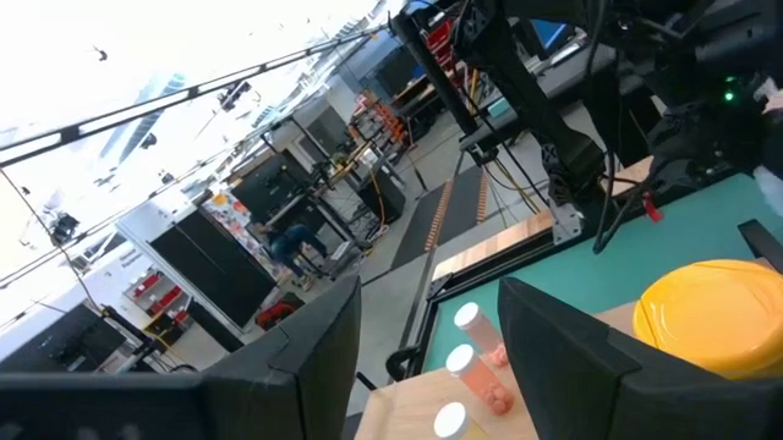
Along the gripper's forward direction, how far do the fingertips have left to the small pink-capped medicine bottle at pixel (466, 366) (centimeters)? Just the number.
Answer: 16.0
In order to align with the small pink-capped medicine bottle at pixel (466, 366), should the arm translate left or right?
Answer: right
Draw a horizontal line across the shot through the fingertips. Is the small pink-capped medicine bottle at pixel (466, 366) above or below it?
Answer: below
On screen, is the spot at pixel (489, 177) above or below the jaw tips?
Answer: above
